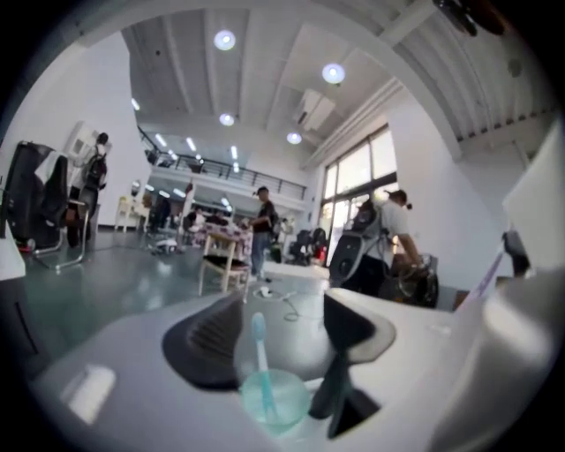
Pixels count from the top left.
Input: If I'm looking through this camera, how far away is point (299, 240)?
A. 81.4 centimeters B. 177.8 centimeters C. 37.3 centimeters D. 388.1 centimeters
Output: D
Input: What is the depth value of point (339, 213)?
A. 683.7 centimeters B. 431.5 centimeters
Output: B
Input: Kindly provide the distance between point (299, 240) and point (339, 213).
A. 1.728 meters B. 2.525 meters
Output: A
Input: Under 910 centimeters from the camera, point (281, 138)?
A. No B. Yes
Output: B
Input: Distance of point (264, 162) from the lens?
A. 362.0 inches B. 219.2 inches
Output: B
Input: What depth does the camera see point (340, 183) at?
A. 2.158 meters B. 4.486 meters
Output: B
